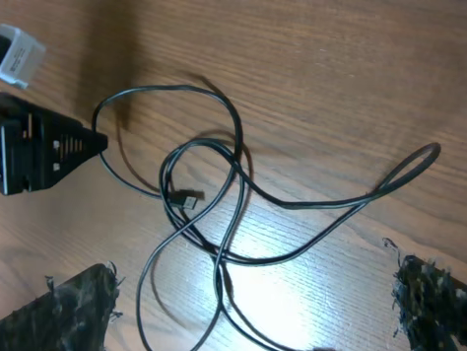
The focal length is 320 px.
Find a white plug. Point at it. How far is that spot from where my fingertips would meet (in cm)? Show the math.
Where the fingertips would meet: pixel (245, 293), depth: about 9.5 cm
White plug: pixel (27, 50), depth: about 24.7 cm
Ahead = object depth - fingertip depth = 24.7 - 9.5 = 15.2 cm
Right of the fingertips: about -17.1 cm
Down from the fingertips: about -13.3 cm
Straight-line distance = sqrt(ahead^2 + right^2 + down^2) = sqrt(15.2^2 + (-17.1)^2 + (-13.3)^2) = 26.5 cm
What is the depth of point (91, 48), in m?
0.368
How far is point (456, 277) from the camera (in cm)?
26.3
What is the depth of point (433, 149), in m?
0.258
